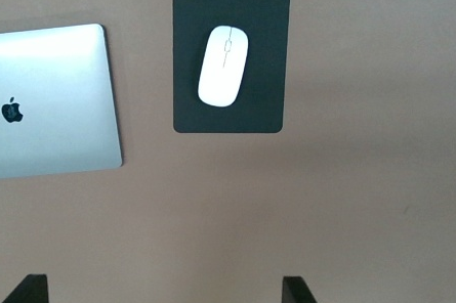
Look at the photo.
Width-wise, the white mouse comes in at 5.8cm.
Seen from the camera, the white mouse lies at a depth of 55.3cm.
The true length of the white mouse, not its pixel size, is 11.1cm.
Looking through the camera, the shut silver laptop is about 58.4cm away.
